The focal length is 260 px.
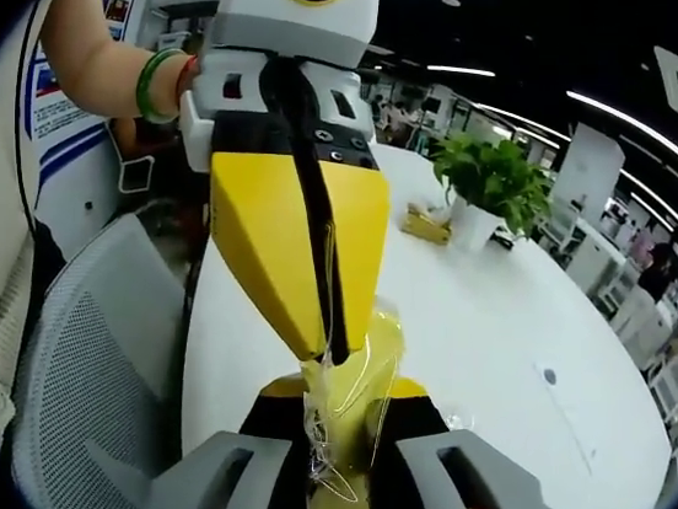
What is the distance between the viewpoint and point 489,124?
4.400m

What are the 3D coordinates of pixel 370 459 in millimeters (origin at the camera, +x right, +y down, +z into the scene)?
(10, 65, 63)

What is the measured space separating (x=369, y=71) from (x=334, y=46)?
6.182 meters

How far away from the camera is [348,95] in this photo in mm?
99

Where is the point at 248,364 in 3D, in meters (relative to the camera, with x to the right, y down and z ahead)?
(-0.115, 0.139, 0.294)

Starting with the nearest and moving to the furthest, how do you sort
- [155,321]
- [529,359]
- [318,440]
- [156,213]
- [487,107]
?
[318,440]
[155,321]
[529,359]
[156,213]
[487,107]

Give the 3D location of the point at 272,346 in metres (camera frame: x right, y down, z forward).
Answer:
(-0.091, 0.123, 0.326)

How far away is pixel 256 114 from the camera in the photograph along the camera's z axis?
6.7cm

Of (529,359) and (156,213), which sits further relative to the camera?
(156,213)

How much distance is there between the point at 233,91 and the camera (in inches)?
2.84

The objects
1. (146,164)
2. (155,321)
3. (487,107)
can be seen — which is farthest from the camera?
(487,107)

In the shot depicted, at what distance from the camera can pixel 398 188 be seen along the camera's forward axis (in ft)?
3.148

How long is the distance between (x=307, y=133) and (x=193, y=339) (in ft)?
1.080

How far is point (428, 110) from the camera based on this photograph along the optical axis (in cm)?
477.0

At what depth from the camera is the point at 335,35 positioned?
0.296 feet

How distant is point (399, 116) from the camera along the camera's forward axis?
492.2 cm

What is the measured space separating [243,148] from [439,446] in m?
0.094

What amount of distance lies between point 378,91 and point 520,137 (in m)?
3.293

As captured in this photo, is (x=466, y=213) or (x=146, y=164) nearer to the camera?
(x=466, y=213)

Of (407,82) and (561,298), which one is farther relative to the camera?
(407,82)

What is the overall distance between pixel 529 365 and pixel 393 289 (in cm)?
32.0

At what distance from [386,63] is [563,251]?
511.8cm

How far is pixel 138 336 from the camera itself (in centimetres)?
21.0
